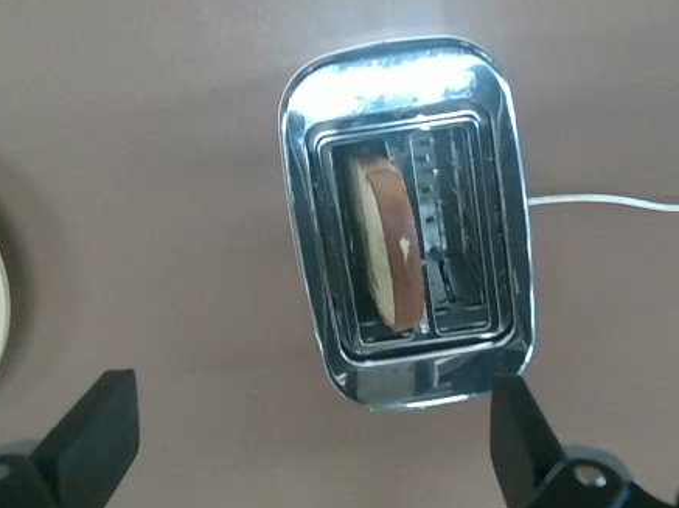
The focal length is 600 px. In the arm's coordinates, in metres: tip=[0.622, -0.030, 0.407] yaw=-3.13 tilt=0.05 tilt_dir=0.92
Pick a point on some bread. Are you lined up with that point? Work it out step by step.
Bread: at (383, 212)
Spot straight below the gripper: (351, 204)
Offset right in the picture ≈ 0.019 m
Offset up in the picture ≈ 0.007 m
Picture right, in the arm's axes = (cos(yaw), sin(yaw)) = (cos(-3.13), sin(-3.13)) = (-1.000, -0.012)
Picture up, in the arm's axes = (-sin(yaw), cos(yaw)) = (0.012, -1.000)
Move = offset right × picture right + offset up × picture up = 0.019 × (-1.000, -0.012) + 0.007 × (0.012, -1.000) = (-0.019, -0.007) m
Target = tip + move = (0.622, -0.030) + (-0.019, -0.007) = (0.603, -0.037) m
Length of the move = √((-0.019)² + (-0.007)²) = 0.02025 m
Lined up (within 0.02 m)? 0.02025 ≥ 0.02, so no
